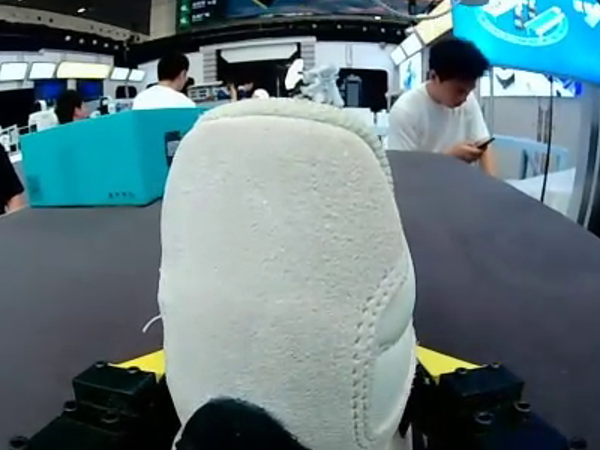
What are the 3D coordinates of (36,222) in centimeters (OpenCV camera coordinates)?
(-40.5, -0.5, 36.4)

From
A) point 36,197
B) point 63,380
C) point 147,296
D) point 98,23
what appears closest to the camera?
point 63,380

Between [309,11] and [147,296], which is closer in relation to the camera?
[147,296]

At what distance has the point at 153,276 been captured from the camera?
0.24 meters

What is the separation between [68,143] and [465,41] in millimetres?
1230

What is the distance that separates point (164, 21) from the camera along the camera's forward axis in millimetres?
5757

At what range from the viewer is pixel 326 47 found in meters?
6.15

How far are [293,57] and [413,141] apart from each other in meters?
6.06

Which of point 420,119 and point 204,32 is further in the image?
point 204,32

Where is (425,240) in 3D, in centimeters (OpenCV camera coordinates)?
(12.6, 1.6, 30.3)

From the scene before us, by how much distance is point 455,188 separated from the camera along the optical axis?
0.51 meters

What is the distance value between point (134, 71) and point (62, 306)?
320.21 inches

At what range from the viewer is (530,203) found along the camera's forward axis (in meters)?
0.43

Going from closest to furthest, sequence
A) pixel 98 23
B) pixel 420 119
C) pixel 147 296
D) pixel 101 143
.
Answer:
pixel 147 296 → pixel 101 143 → pixel 420 119 → pixel 98 23

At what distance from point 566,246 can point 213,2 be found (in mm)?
7518

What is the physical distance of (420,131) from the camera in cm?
122.0

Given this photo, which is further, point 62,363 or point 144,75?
point 144,75

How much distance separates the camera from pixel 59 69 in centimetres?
461.1

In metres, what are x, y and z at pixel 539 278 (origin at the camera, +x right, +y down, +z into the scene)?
(0.210, 0.046, 0.218)

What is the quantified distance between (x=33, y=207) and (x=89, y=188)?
0.18 meters

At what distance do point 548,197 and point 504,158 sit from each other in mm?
1733

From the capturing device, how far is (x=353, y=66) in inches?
244.78

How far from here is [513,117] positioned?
128.23 inches
